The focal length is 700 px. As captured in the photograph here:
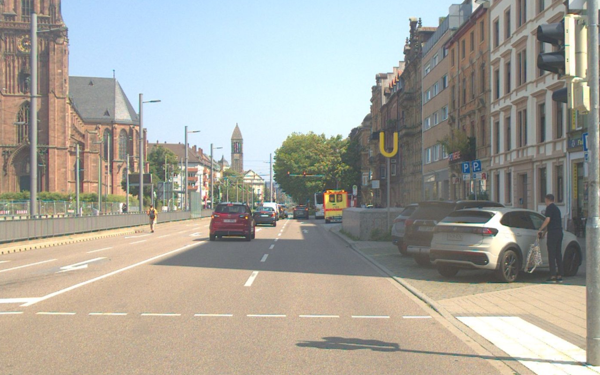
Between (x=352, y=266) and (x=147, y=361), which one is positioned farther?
(x=352, y=266)

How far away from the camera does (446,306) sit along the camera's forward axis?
1032 cm

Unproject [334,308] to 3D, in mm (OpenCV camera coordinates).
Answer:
(513, 1698, 10215)

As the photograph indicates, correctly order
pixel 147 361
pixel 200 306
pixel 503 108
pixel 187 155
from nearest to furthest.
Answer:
1. pixel 147 361
2. pixel 200 306
3. pixel 503 108
4. pixel 187 155

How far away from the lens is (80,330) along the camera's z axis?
26.9ft

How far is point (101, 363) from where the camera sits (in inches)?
260

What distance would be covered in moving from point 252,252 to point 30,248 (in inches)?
382

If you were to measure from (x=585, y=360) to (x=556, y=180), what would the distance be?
32161 mm

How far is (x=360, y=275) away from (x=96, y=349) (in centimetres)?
848

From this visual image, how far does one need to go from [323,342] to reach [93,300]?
4796 millimetres

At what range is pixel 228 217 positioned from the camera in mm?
29312

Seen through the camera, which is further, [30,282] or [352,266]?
[352,266]

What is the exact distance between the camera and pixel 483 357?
6.86 m

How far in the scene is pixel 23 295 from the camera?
11507 millimetres

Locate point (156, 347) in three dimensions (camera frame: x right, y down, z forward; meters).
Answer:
(-1.47, 1.57, 7.31)

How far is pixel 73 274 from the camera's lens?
15.2m

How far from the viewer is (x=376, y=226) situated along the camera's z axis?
97.7 ft

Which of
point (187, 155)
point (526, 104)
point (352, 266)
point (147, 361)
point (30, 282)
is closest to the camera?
point (147, 361)

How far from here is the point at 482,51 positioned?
50.7 meters

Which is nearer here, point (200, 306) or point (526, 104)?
point (200, 306)

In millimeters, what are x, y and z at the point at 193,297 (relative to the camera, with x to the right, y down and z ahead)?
(-1694, 1665, 11245)

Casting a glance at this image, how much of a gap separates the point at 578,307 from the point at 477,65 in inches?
1739

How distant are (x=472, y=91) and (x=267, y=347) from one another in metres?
50.3
